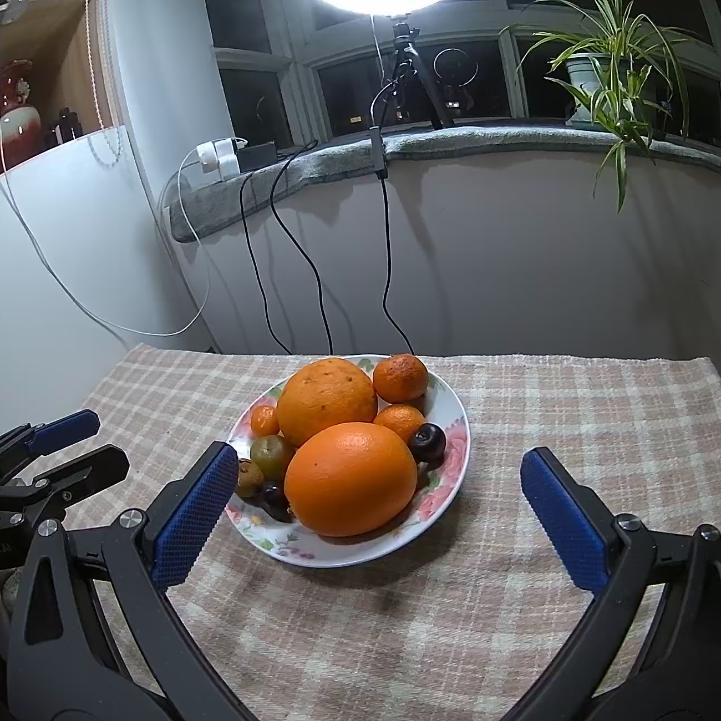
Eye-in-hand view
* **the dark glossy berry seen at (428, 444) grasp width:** 2.2cm
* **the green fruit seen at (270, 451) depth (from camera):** 21.9cm
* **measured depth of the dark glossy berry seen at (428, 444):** 19.8cm
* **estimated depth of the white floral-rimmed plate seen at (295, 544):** 17.3cm
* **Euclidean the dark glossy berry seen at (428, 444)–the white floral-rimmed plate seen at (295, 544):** 10.0cm
